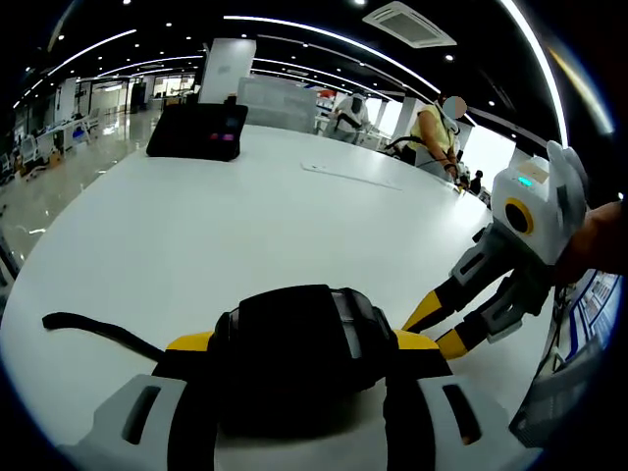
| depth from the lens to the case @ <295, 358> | 6.4cm |
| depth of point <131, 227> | 18.4cm |
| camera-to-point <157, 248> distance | 17.5cm |
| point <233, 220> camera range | 25.0cm |
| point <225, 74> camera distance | 345.3cm |
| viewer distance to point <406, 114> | 509.5cm |
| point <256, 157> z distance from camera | 47.4cm |
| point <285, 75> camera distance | 493.2cm |
